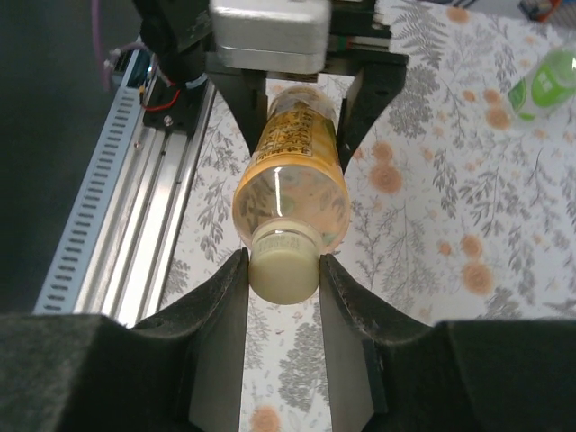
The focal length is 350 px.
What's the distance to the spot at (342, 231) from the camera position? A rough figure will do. 18 cm.
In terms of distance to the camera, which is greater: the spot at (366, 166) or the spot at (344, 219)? The spot at (366, 166).
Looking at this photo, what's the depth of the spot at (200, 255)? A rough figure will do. 43 cm.
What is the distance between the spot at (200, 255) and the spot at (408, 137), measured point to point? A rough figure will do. 34 cm.
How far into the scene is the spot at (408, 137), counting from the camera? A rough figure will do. 52 cm.
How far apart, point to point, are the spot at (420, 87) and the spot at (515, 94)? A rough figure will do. 13 cm.
